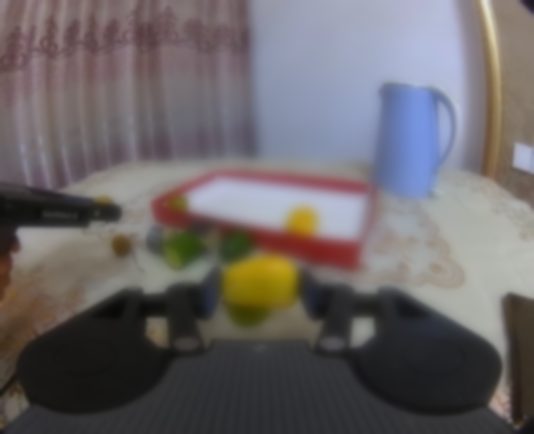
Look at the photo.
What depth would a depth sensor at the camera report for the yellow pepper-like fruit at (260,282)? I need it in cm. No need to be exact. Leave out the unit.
13
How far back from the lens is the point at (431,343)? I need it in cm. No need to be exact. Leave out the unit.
5
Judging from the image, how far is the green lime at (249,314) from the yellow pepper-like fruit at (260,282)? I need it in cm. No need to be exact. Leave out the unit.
7
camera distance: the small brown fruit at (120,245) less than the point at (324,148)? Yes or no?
yes
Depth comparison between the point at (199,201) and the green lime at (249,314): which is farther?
point at (199,201)
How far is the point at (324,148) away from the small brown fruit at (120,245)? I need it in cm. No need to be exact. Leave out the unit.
114
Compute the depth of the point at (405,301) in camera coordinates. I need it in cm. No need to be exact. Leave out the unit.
7
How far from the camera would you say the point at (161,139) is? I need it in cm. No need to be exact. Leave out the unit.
111
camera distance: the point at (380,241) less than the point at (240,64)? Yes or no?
yes
